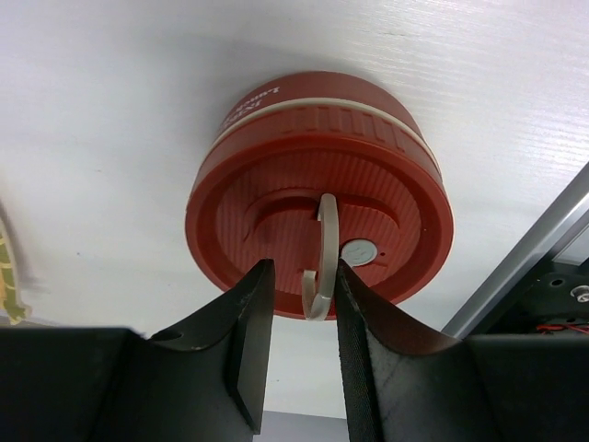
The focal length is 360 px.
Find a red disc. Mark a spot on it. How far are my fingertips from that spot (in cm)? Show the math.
Where the fingertips would meet: at (301, 268), depth ≈ 14.9 cm
Red disc: at (307, 135), depth ≈ 12.0 cm
Ahead = object depth − fingertip depth = 12.0 − 14.9 = -2.9 cm
Right of the fingertips ≈ 0.2 cm
Down from the fingertips ≈ -4.8 cm
Distance = √(ahead² + right² + down²) = √((-2.9)² + 0.2² + (-4.8)²) = 5.6 cm
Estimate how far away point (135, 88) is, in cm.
17.6
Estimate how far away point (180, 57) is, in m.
0.17
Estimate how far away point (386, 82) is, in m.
0.17
